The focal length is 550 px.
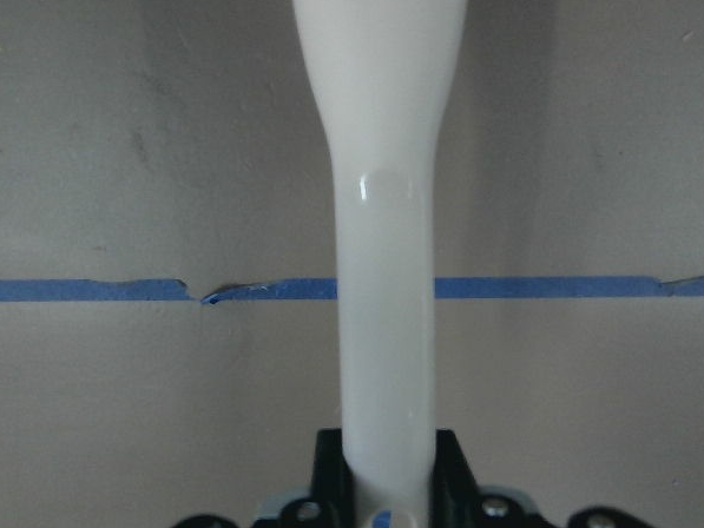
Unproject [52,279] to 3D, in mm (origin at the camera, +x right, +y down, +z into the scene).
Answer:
(-118, 6, 214)

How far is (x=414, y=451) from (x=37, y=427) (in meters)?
0.198

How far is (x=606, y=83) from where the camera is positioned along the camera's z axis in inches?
7.27

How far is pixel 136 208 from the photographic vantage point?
201 mm

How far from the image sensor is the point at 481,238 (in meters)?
0.211

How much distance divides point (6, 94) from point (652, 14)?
213 millimetres

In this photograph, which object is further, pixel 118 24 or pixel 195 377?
pixel 195 377

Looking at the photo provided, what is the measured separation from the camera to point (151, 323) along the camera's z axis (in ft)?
0.738

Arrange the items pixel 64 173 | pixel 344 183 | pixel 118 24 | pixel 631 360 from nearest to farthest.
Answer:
pixel 344 183 → pixel 118 24 → pixel 64 173 → pixel 631 360

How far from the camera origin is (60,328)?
0.738ft

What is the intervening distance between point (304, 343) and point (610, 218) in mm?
130

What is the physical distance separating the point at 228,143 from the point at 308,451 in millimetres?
151

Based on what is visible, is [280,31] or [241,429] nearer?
[280,31]

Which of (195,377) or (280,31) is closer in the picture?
(280,31)

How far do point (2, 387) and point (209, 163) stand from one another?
144 mm

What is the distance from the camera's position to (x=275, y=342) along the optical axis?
9.10 inches

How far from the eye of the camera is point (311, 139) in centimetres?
19.2

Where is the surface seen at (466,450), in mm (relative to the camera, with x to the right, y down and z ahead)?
(55, 90, 263)

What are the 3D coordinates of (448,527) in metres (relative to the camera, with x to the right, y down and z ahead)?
(0.023, 0.063, 0.130)

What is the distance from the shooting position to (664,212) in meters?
0.208

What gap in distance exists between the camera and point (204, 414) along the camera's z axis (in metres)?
0.248

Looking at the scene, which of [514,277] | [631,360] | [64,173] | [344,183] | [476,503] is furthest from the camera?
[631,360]

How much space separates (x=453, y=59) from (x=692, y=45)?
0.096 meters
